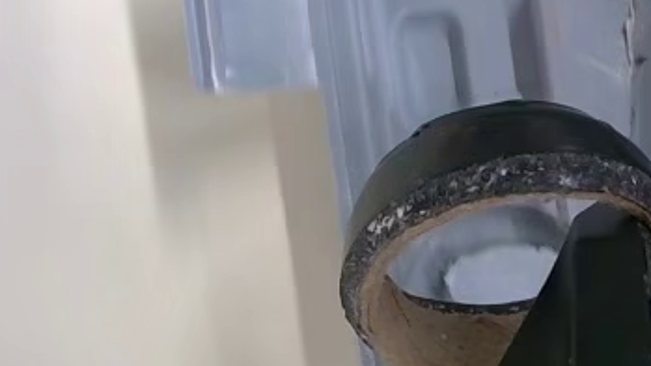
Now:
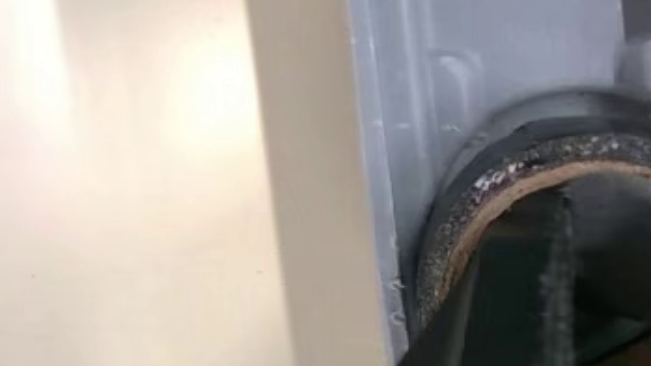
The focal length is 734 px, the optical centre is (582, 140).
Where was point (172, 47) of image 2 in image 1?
[230, 186]
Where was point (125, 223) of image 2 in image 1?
[201, 306]
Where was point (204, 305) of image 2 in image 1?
[253, 362]
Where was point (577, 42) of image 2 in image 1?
hidden
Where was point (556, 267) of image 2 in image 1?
on the gripper
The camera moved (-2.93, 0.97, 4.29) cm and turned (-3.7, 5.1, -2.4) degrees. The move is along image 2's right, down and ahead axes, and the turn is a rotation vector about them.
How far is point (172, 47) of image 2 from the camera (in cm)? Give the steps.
Same point in image 1: (230, 186)
Lens distortion: small
Without the rotation = (230, 186) rotated by (3.7, -5.1, 2.4) degrees = (146, 123)
Shift in y = 123 - 47 = 76 px
Pixels from centre = 123 - 140 = -17 px
Depth = (focal length · move down - pixels from centre · move ahead) / shift = (734 · 0.97 - (-17) · 4.29) / 76 = (711.98 - (-72.93)) / 76 = 784.91 / 76 = 10.3 cm
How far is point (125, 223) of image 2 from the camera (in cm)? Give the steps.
Same point in image 1: (201, 306)
Lens distortion: small
Without the rotation = (201, 306) rotated by (3.7, -5.1, 2.4) degrees = (113, 246)
Shift in y = 246 - 223 = 23 px
Pixels from centre = 246 - 140 = 106 px
Depth = (focal length · move down - pixels from centre · move ahead) / shift = (734 · 0.97 - 106 · 4.29) / 23 = (711.98 - 454.74) / 23 = 257.24 / 23 = 11.2 cm
